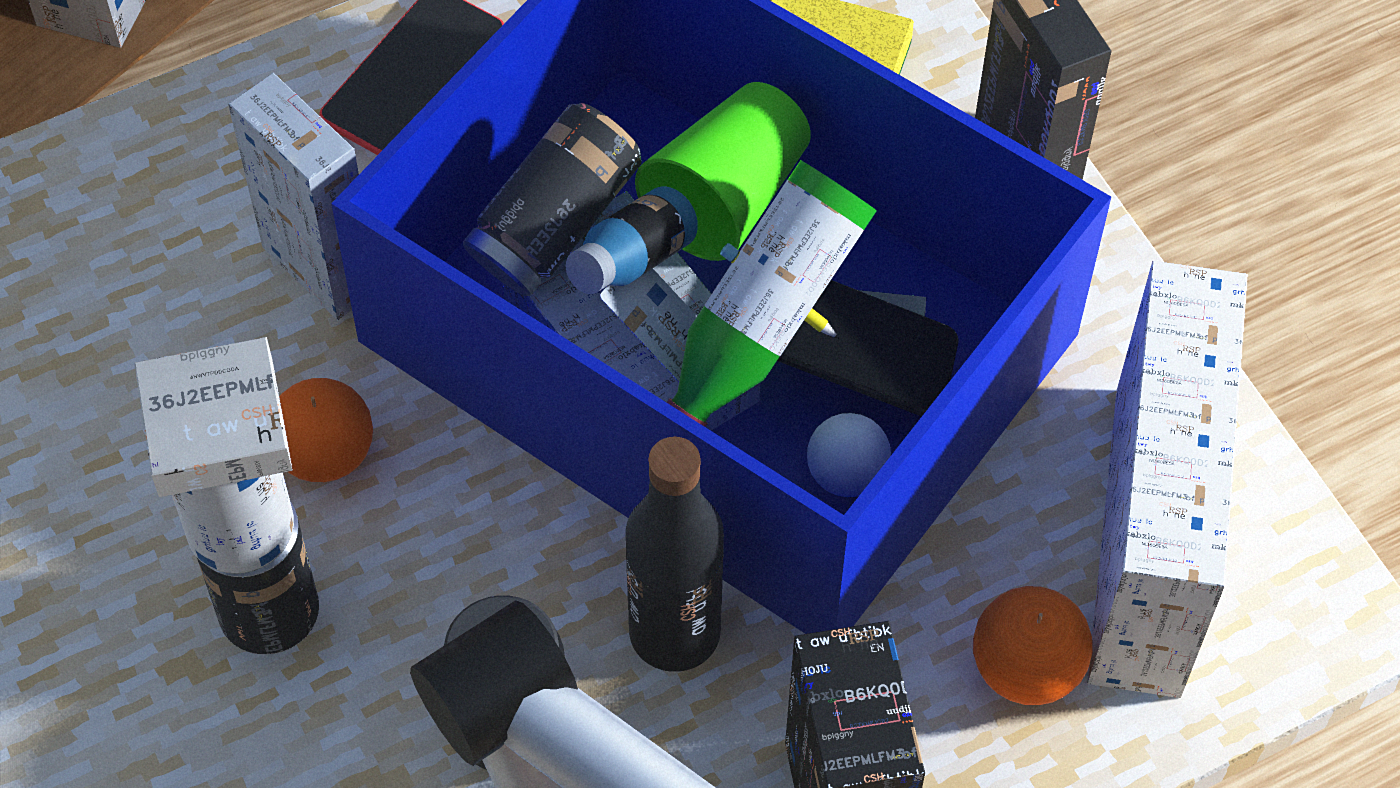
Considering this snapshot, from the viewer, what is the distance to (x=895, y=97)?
1801 mm

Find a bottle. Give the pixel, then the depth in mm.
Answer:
(674, 563), 1636 mm

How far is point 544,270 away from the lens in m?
1.797

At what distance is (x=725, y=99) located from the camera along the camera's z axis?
1.937 meters

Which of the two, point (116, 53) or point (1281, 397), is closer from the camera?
point (1281, 397)

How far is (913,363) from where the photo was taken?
5.985 ft

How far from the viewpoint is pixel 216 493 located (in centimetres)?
156.6

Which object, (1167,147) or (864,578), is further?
(1167,147)

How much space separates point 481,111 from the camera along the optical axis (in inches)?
72.28

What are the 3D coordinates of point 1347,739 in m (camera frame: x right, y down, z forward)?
(0.576, 0.307, 2.420)

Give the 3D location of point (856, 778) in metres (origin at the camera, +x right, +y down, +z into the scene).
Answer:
(0.089, 0.219, 1.551)

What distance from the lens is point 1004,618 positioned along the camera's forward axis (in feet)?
5.615

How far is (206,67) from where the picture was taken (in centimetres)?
200.4

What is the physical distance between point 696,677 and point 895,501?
185 millimetres

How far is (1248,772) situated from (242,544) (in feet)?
3.656

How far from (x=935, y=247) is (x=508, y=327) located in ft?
1.158

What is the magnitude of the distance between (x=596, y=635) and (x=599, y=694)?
1.65 inches

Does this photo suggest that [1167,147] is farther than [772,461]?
Yes
